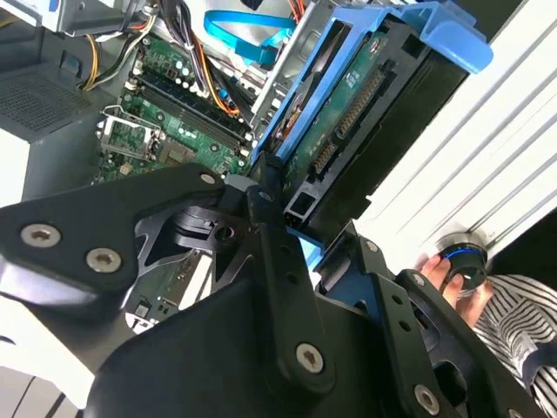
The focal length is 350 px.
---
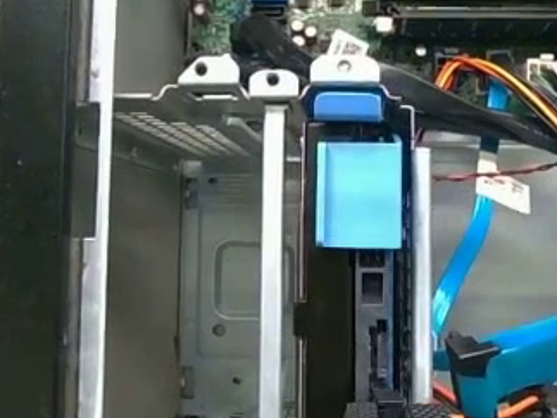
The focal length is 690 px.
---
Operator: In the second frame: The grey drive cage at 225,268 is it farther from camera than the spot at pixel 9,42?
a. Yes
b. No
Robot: a. Yes
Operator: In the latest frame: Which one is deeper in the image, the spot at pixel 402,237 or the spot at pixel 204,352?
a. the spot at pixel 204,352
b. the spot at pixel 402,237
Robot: a. the spot at pixel 204,352
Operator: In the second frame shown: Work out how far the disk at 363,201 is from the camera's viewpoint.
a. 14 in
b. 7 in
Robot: b. 7 in
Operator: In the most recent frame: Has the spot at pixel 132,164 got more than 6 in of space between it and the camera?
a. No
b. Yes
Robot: b. Yes
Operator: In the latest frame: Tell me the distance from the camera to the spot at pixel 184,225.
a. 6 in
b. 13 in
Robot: b. 13 in
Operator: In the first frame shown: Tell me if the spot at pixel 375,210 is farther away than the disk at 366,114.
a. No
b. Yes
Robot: b. Yes
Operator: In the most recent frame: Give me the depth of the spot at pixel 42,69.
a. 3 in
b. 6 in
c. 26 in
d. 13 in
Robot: b. 6 in
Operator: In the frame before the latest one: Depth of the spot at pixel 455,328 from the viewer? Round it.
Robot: 4 in.
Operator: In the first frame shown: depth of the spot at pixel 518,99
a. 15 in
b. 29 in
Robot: a. 15 in
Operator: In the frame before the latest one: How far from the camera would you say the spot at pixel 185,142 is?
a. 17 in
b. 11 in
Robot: a. 17 in
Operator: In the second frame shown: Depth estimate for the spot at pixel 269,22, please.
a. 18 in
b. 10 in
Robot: b. 10 in
